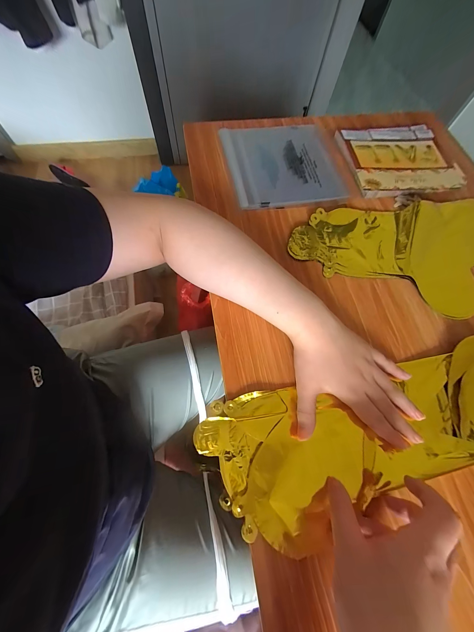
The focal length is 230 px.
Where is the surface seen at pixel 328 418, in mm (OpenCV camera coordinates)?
(104, 116, 261)

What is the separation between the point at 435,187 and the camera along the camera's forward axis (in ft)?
1.322

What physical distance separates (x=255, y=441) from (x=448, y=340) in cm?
28.2

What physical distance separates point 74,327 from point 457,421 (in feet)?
2.381

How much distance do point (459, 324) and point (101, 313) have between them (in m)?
0.751

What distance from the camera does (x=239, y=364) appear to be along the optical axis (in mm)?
281

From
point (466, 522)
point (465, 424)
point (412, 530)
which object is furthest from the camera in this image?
point (465, 424)

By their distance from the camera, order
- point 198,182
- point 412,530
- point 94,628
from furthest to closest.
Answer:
point 198,182 > point 94,628 > point 412,530

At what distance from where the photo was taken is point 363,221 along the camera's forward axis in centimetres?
37.0

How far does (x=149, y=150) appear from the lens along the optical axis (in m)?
1.449

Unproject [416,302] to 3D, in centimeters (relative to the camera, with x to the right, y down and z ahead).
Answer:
(25.2, -1.9, 32.4)

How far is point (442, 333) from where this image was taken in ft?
1.013

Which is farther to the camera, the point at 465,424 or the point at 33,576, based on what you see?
the point at 465,424

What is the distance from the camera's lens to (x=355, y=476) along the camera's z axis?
240 millimetres

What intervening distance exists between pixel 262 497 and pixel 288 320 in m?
0.179

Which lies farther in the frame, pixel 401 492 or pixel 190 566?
pixel 190 566

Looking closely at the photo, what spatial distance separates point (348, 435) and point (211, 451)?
0.152 m

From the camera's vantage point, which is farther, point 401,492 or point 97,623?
point 97,623

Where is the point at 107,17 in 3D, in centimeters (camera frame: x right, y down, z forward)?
(-48.8, -112.9, 87.3)

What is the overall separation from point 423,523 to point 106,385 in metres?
0.462

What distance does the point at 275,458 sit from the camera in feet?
0.800

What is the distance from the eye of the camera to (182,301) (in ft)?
1.886

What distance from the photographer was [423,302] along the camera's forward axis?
32.5 cm
